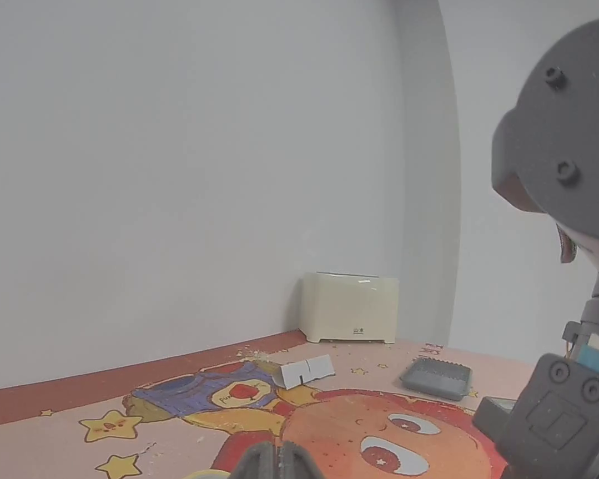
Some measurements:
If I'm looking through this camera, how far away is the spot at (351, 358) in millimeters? 536 millimeters, roughly.
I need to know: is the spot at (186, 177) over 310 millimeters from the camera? yes
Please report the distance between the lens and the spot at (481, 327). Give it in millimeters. Maybe 1138 millimeters.
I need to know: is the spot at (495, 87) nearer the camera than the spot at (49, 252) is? no
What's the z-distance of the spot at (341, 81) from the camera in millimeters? Estimated at 963 millimeters.
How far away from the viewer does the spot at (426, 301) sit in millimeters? 1347 millimeters or so.
